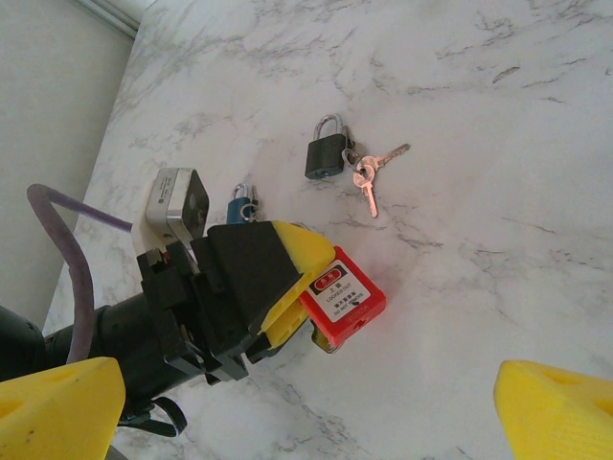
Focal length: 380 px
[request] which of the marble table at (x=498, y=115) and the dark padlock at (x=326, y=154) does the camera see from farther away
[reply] My answer is the dark padlock.
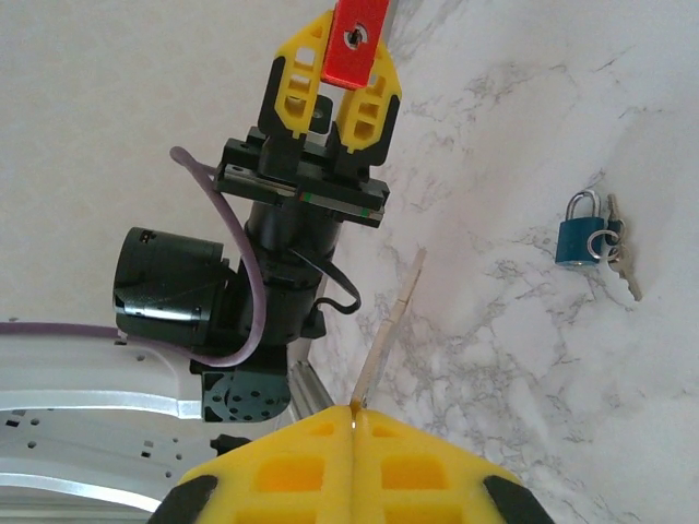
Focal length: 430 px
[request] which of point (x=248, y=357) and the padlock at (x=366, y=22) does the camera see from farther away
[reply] My answer is point (x=248, y=357).
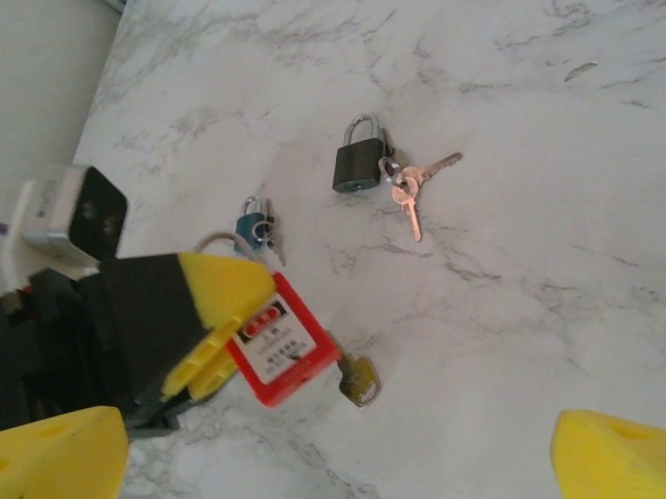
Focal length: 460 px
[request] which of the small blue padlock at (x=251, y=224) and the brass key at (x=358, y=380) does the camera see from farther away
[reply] My answer is the small blue padlock.
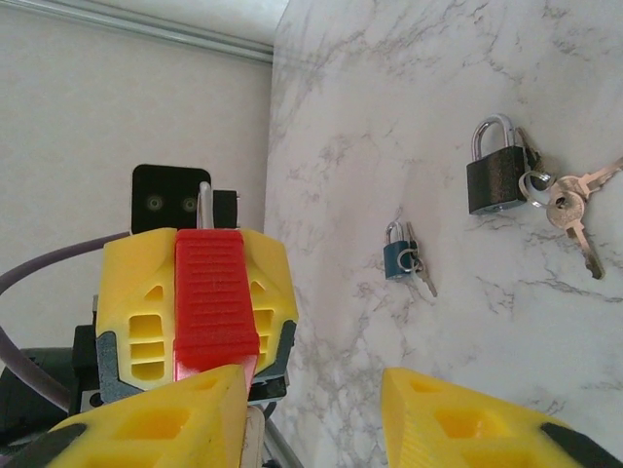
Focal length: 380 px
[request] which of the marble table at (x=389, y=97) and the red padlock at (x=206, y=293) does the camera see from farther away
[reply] My answer is the marble table.
